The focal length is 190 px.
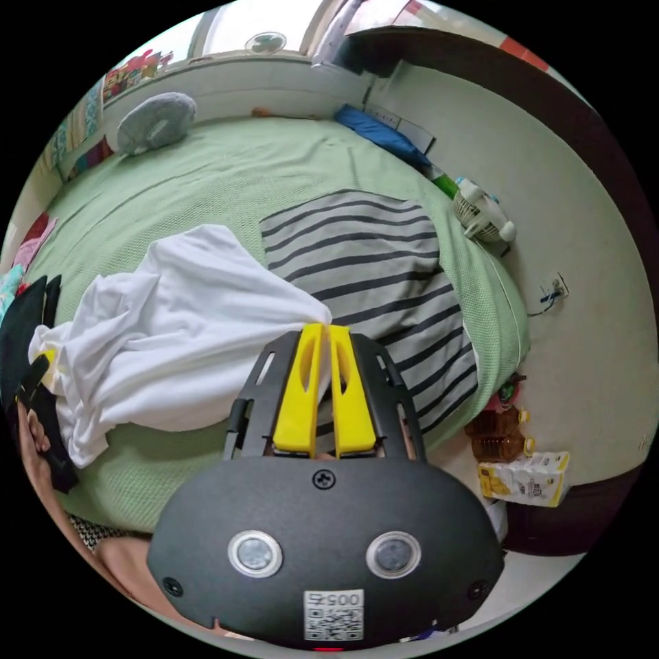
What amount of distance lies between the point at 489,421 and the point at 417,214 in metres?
1.000

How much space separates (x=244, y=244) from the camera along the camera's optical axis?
0.273 metres

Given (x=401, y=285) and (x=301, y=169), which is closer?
(x=401, y=285)

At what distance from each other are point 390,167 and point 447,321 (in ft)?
2.304

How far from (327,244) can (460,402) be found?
12.43 inches

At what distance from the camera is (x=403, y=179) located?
54.0 cm

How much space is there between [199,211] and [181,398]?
352 mm

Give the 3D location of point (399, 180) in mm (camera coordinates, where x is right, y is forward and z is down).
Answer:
(240, 525, -529)

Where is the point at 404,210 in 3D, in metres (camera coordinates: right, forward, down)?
(0.138, 0.305, -0.229)

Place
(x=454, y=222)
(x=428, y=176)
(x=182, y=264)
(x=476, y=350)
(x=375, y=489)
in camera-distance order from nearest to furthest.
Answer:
1. (x=375, y=489)
2. (x=182, y=264)
3. (x=476, y=350)
4. (x=454, y=222)
5. (x=428, y=176)

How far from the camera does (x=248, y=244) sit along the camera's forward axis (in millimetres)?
275

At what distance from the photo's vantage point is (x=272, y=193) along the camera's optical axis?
1.108ft

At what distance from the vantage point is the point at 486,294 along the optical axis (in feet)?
1.280

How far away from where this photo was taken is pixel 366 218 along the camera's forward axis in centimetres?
26.0

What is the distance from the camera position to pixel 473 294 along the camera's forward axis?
392 mm

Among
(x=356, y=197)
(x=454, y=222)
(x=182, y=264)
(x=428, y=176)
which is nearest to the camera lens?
(x=182, y=264)

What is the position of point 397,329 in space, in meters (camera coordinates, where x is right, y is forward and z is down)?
(0.078, 0.220, -0.003)

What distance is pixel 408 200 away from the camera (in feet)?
1.034

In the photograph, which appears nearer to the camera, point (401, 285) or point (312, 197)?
point (401, 285)

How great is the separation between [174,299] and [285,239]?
180mm

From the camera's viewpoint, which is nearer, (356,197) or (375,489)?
(375,489)

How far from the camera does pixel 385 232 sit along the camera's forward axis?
265 millimetres

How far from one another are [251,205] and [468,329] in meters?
0.517
